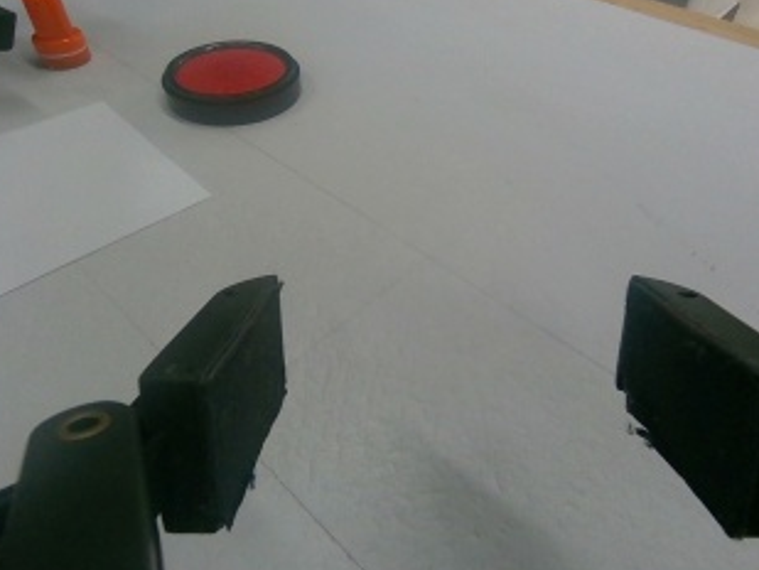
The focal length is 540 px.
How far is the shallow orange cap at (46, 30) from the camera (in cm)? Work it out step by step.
Physical size ≈ 2.2 cm
Endpoints: (33, 37), (68, 19)
Size in the image = √((68 - 33)² + (37 - 19)²) = 39 px
Distance from the camera = focal length × physical size / size in the image = 540 × 2.2 / 39 = 30.5 cm
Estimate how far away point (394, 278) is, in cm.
19.1
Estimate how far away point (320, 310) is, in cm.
18.0
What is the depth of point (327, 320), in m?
0.177
